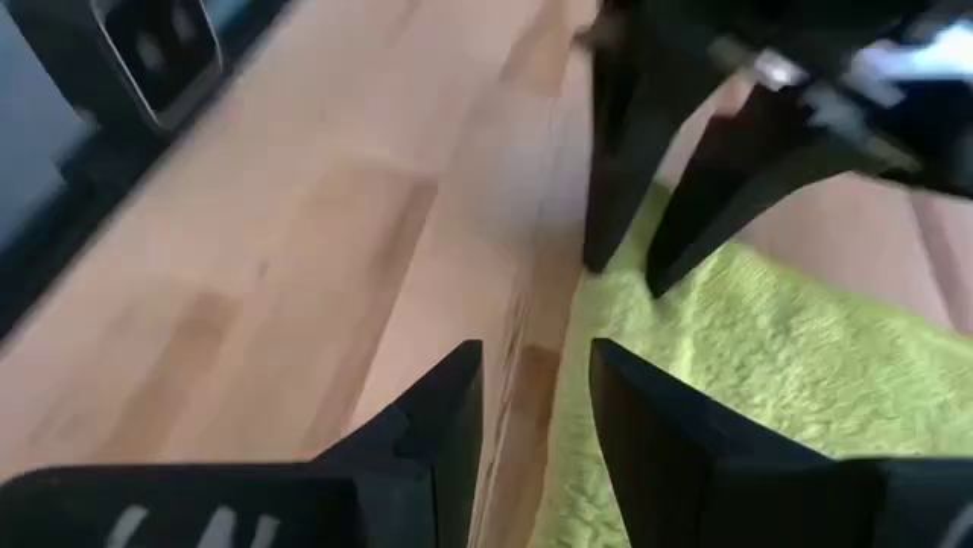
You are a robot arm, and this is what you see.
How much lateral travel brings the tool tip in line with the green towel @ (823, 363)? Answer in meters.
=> 0.112 m right, roughly.
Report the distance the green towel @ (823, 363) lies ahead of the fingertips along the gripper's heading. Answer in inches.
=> Looks like 2.5 in.
